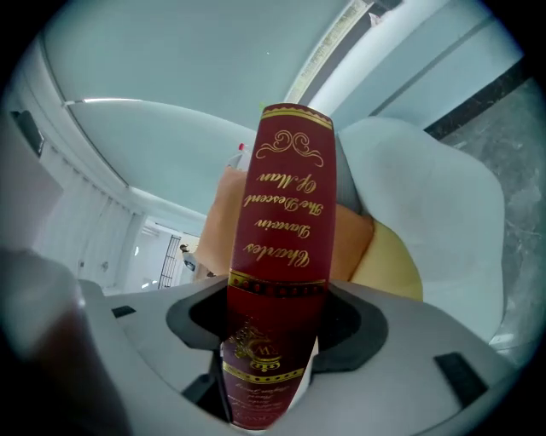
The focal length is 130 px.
**Question:** I'd like the distance from the camera to point (327, 104). Say it as you would aloud.
**Answer:** thirty-seven centimetres

**Question:** I'd like the distance from the camera to point (369, 202). Say it as you would aloud.
**Answer:** twenty-eight centimetres

**Question:** I'd like the distance from the camera to the book seen at (286, 239). Say it as you would aloud.
**Answer:** seven centimetres

**Question:** I'd like the distance from the camera to point (197, 140). Say it as you would aloud.
**Answer:** seventy-six centimetres

